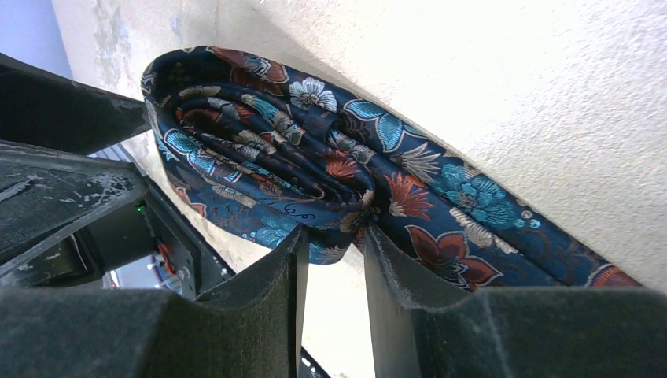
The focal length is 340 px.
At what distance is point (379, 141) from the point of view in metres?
0.130

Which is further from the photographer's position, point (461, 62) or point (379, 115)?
point (379, 115)

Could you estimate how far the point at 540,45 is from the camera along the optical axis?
9.1cm

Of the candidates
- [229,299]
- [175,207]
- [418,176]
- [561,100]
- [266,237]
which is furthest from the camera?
[175,207]

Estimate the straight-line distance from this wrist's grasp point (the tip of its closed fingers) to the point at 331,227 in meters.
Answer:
0.019

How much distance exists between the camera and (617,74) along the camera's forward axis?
83 millimetres

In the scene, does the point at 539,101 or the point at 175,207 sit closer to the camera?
the point at 539,101

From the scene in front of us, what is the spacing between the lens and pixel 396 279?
0.276 feet

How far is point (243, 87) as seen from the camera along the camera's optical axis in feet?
0.494

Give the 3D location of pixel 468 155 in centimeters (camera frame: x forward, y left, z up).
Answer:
(11.6, -4.4, 1.3)

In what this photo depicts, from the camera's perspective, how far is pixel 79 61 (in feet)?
1.373

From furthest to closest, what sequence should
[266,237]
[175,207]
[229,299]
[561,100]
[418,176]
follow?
[175,207], [266,237], [418,176], [561,100], [229,299]

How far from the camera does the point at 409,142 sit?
0.123 m

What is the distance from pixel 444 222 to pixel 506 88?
0.047 meters

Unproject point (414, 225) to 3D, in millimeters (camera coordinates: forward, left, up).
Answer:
(126, -27, -11)

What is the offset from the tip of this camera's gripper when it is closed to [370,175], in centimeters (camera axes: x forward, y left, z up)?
(-1.7, -1.3, 2.3)

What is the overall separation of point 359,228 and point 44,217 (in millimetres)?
120

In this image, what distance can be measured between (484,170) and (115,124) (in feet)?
0.635

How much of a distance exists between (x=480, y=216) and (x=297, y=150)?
0.076 metres

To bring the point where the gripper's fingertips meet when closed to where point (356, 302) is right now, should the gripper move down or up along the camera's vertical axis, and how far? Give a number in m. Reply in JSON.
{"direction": "down", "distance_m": 0.044}

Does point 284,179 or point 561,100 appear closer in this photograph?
point 561,100

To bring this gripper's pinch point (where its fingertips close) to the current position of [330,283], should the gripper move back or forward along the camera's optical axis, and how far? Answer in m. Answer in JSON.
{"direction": "forward", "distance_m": 0.050}

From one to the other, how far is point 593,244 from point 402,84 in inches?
3.11

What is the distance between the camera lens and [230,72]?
0.499ft

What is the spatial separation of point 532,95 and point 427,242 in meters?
0.058

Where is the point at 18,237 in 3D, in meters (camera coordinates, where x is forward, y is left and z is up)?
(0.126, 0.120, -0.016)

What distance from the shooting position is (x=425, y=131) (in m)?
0.124
